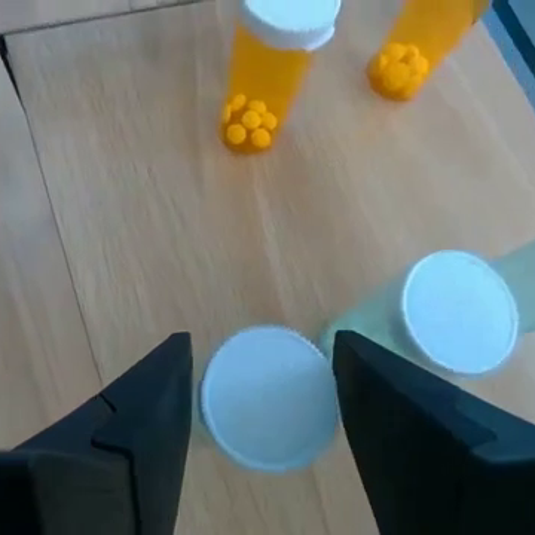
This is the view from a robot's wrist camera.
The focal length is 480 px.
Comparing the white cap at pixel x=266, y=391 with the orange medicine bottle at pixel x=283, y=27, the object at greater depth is the orange medicine bottle.
